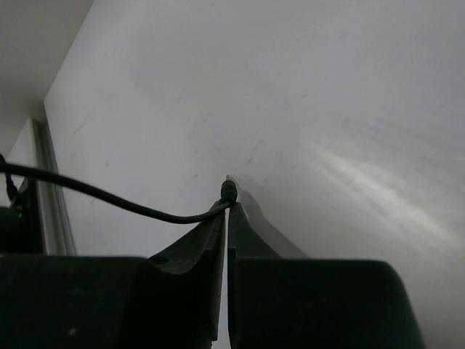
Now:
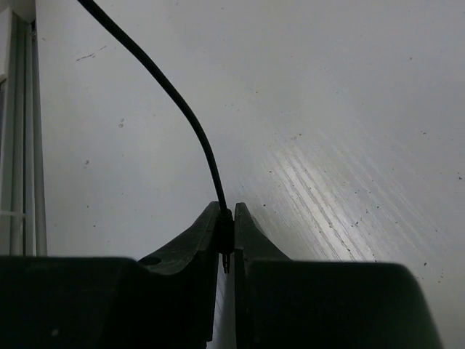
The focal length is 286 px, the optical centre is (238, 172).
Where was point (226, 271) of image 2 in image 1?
on the gripper
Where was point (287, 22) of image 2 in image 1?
[187, 40]
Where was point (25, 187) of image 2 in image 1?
[64, 238]
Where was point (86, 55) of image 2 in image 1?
[78, 126]
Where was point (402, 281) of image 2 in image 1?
on the gripper
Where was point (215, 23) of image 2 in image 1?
[147, 64]
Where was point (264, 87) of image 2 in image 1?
[181, 94]
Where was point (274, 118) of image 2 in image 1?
[189, 112]
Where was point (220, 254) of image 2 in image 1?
on the gripper
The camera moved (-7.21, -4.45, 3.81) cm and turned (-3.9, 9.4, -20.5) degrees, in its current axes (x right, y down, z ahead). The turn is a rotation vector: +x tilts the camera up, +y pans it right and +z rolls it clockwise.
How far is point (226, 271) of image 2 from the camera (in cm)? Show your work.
In image 1: it moves with the camera, so can't triangulate
Depth by eye ≈ 3.9 cm
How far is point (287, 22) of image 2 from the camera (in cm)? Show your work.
In image 1: (187, 40)
Lens distortion: small
Corrected for the turn = (187, 40) rotated by (3.9, -9.4, 20.5) degrees = (192, -7)
Parallax in x = 192 - 287 = -95 px
Pixels from centre = 192 - 238 = -46 px
Depth = (focal length * move right - pixels from centre * move ahead) / parallax = (286 * (-7.21) - (-46) * 3.81) / (-95) = (-2062.06 - (-175.26)) / (-95) = -1886.8 / (-95) = 19.9 cm
